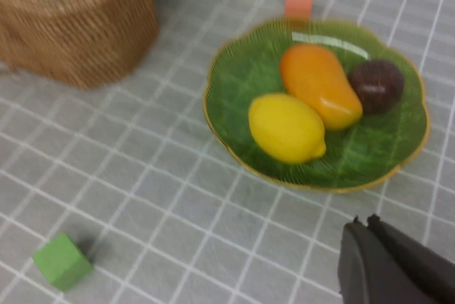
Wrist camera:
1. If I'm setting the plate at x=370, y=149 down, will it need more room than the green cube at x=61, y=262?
Yes.
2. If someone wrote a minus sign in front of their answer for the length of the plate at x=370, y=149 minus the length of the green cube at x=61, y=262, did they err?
Yes.
